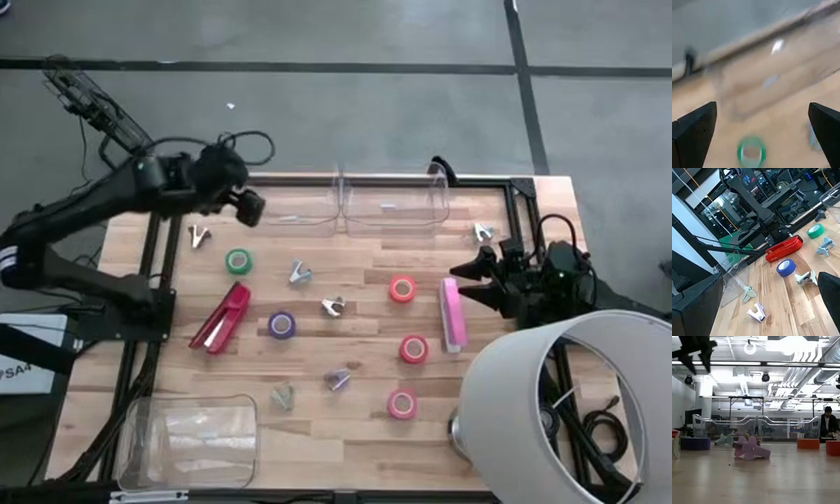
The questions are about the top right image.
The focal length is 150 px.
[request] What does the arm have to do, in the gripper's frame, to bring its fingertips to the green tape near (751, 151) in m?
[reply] 0.005m left / 0.199m down / 0.168m forward
